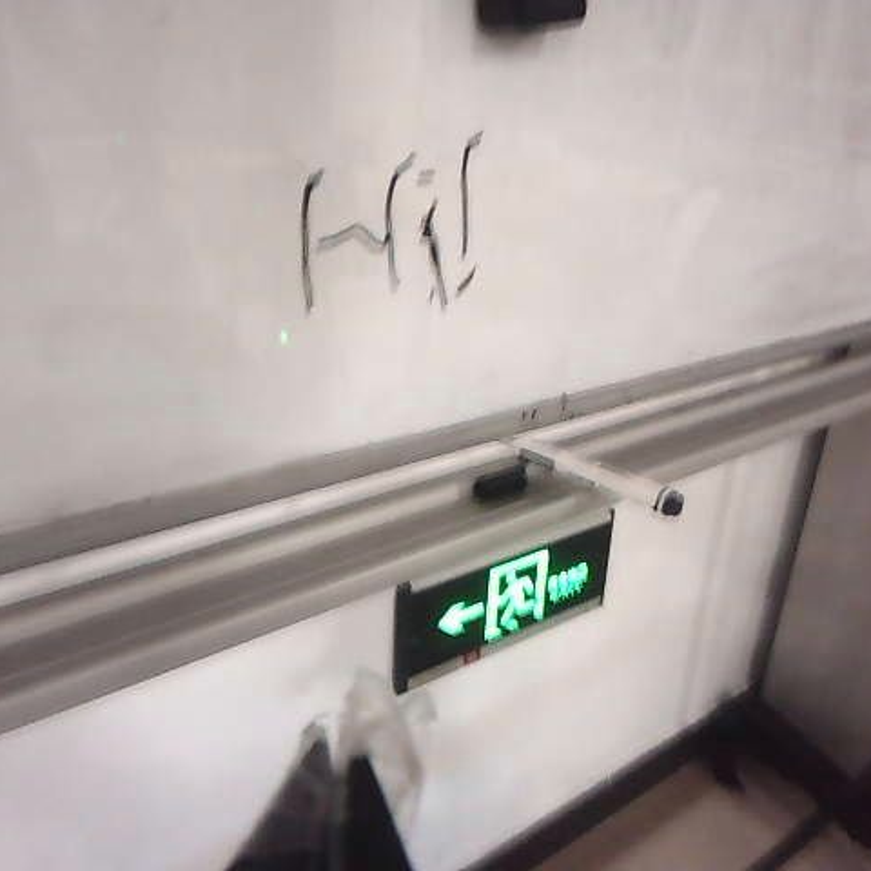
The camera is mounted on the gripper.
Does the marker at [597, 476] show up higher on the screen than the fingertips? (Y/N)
Y
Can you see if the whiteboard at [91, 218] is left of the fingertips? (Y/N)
Y
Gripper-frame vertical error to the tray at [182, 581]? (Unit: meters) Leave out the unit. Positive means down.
0.069
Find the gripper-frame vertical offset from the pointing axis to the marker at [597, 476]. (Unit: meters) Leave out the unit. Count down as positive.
0.067
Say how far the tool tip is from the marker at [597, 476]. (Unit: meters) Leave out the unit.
0.309
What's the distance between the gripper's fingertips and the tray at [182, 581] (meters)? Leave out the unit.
0.205
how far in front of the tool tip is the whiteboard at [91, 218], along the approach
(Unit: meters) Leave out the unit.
0.170
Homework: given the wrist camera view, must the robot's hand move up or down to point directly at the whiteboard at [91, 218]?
up
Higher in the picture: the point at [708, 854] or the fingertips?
the fingertips
